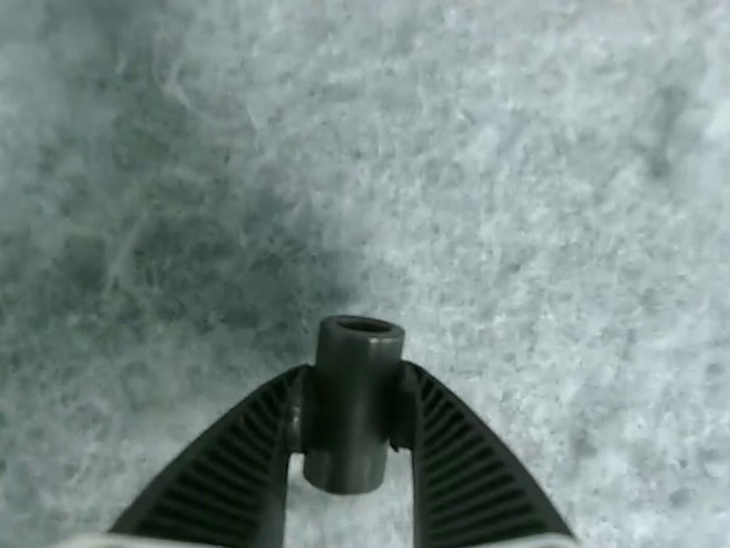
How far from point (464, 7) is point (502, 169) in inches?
1.79

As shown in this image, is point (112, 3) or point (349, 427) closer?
point (349, 427)

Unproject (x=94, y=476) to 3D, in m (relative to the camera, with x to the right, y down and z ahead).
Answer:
(-0.073, 0.055, 0.152)

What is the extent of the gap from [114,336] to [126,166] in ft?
0.15

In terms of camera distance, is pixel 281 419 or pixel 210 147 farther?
pixel 210 147

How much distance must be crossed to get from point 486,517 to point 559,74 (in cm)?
11.8

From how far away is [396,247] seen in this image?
5.92 inches

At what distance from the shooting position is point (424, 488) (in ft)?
0.30

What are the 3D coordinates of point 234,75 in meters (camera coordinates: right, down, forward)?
(-0.036, -0.054, 0.153)

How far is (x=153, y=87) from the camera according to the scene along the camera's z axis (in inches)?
6.07

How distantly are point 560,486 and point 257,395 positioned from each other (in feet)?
0.29

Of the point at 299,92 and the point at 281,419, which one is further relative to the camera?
the point at 299,92

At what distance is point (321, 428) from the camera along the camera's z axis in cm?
11.9

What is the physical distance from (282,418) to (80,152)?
0.10 m

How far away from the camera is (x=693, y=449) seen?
145 mm

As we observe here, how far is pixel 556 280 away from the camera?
0.15 meters

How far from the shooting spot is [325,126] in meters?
0.15

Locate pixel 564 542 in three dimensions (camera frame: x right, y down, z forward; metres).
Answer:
(0.027, 0.037, 0.075)

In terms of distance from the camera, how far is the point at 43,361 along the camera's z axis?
6.04 inches

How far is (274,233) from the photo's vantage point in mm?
151

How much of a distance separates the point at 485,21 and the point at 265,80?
0.06 metres
